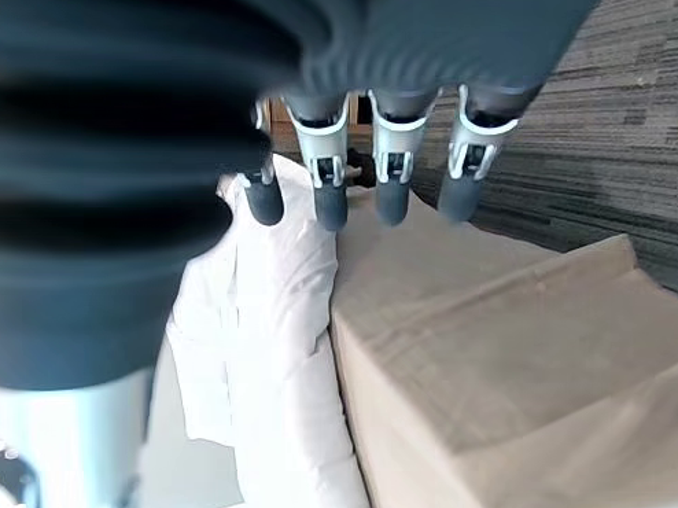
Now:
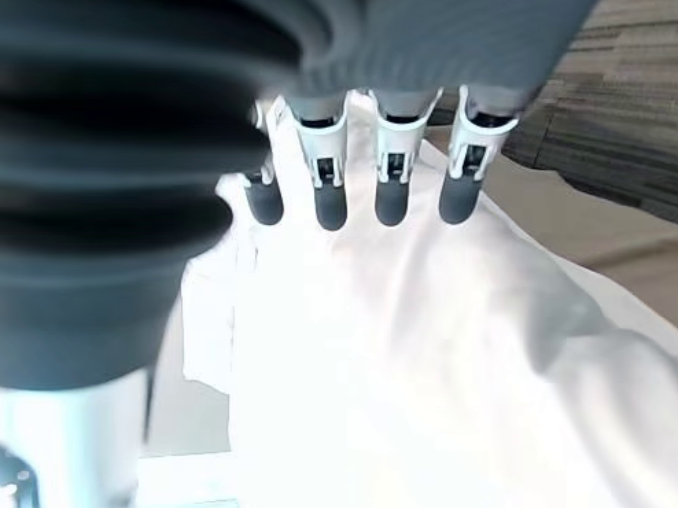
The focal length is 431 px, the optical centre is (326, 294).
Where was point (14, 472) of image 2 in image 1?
on the gripper
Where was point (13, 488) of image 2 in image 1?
on the gripper
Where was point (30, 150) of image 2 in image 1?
on the gripper
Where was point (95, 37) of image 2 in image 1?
on the gripper
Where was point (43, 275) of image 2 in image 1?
on the gripper
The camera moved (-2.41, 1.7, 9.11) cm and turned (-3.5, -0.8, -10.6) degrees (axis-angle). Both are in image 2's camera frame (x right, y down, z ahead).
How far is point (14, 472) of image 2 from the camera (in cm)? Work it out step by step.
In image 1: it moves with the camera, so can't triangulate
Depth by eye: about 8.0 cm
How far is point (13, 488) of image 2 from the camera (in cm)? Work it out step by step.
In image 1: it moves with the camera, so can't triangulate
Depth by eye: about 8.3 cm
